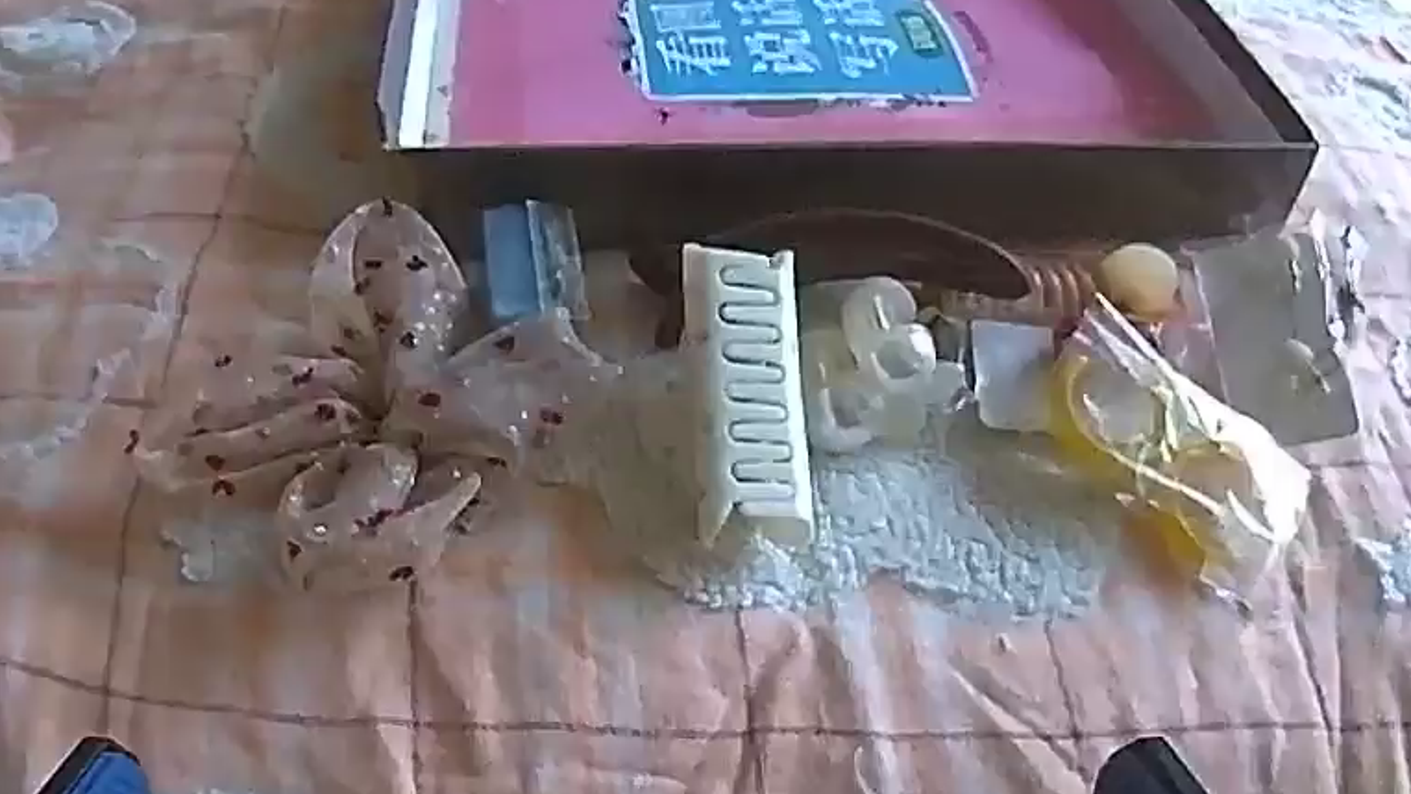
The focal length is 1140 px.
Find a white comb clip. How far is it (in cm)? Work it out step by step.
Location: (735, 295)
Edge pixels: (732, 251), (757, 531)
Size in the image = √((757 − 732)² + (531 − 251)²) = 281 px
Real size ≈ 6.9 cm
Distance = focal length × real size ÷ size in the image = 1140 × 6.9 ÷ 281 = 28.0 cm
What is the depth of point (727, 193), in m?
0.318
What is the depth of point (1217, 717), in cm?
24.7
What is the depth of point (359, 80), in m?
0.391
